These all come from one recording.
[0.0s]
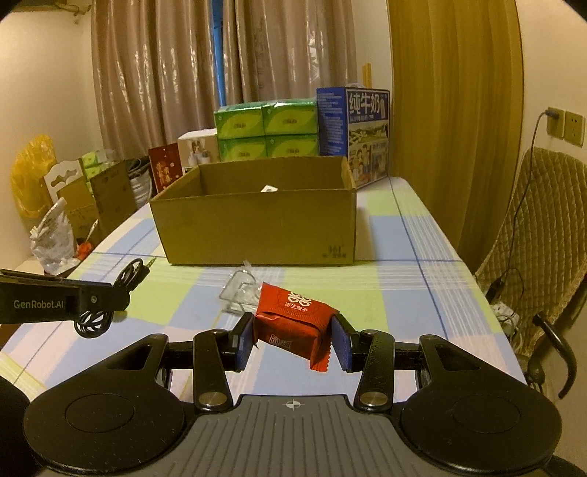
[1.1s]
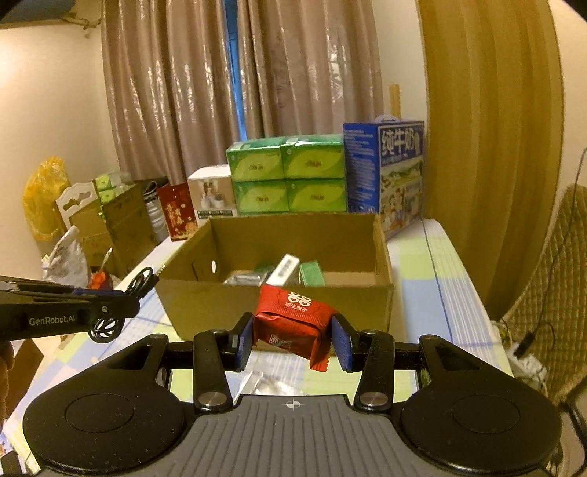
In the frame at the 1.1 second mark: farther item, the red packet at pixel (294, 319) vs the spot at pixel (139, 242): spot at pixel (139, 242)
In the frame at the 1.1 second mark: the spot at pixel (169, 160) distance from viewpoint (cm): 156
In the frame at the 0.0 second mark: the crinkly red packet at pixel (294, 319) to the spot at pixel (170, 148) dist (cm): 75
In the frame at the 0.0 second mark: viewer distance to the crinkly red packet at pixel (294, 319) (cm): 13
